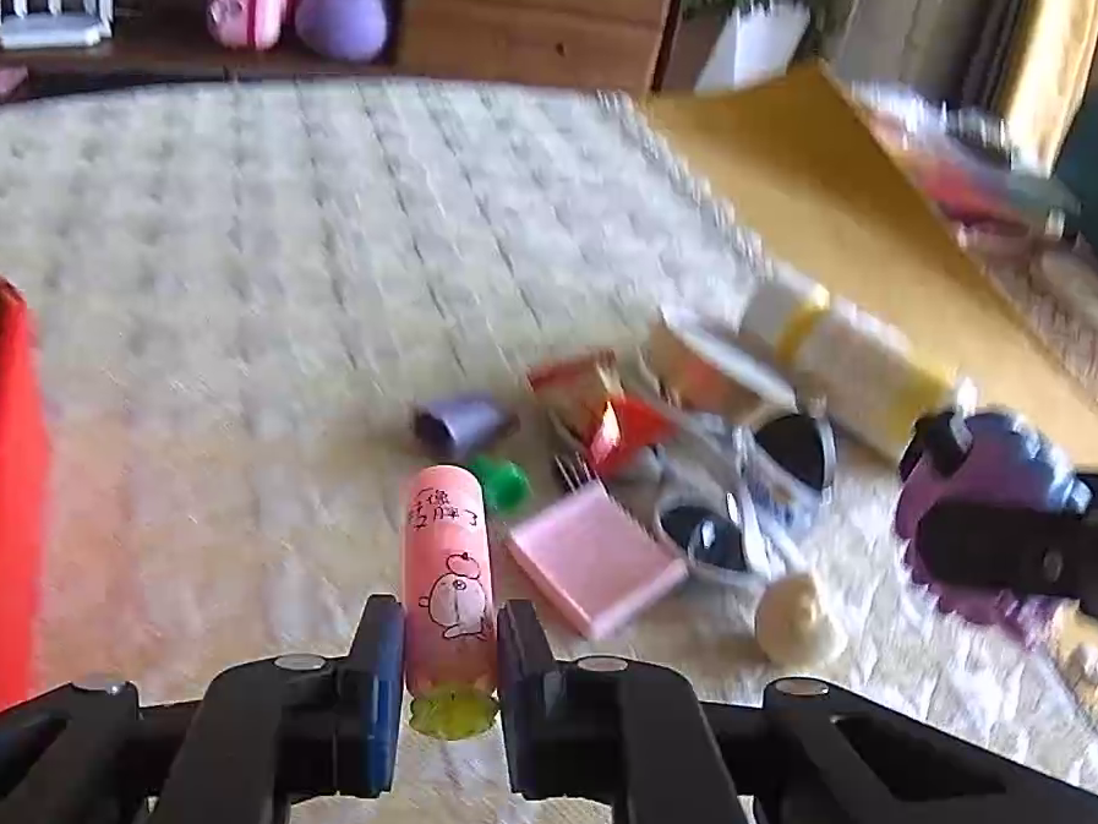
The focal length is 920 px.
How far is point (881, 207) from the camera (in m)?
0.571
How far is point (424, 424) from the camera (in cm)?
32.3
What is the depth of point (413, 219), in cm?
46.7
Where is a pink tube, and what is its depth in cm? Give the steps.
Position in the image: (447, 554)
Opposite edges: (404, 581), (491, 579)
Apparent span = sqrt((491 - 404)^2 + (581 - 579)^2) = 87 px
Actual span ≈ 1.4 cm
Depth = focal length * actual span / apparent span = 920 * 1.4 / 87 = 14.8 cm
